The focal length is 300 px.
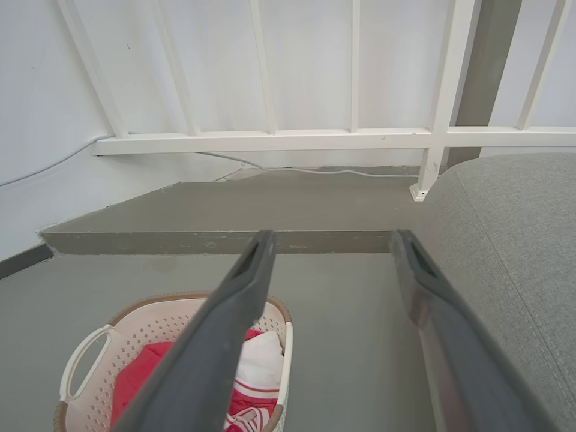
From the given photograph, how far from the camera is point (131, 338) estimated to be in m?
0.491

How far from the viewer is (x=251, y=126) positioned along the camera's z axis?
38.76 inches

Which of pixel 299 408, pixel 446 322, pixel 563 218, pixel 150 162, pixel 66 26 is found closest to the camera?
pixel 446 322

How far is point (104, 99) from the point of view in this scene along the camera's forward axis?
73.6 cm

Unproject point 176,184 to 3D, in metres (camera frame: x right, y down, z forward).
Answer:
(-0.351, -0.101, 0.978)

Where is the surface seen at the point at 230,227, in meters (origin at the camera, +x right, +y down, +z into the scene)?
(-0.140, 0.027, 0.754)

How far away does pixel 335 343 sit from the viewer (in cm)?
54.1

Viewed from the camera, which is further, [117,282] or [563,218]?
[117,282]

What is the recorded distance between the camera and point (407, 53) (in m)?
0.789

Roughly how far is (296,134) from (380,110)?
35.0 cm

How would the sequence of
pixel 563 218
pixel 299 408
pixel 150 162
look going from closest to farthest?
pixel 563 218 < pixel 299 408 < pixel 150 162

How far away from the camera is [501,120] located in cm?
78.8

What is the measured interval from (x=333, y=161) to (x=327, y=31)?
14.88 inches

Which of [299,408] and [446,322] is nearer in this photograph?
[446,322]

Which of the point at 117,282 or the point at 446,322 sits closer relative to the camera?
the point at 446,322

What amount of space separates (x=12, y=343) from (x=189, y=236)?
0.408m

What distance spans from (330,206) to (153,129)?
1.795 feet

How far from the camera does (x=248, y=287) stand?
86 mm

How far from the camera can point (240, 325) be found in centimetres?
8.3

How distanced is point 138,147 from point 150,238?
0.233 meters

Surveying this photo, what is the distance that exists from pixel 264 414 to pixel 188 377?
43.4 centimetres

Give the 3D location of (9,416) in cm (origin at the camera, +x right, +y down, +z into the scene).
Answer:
(-47.1, 33.9, 51.8)

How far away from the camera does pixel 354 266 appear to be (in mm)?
689
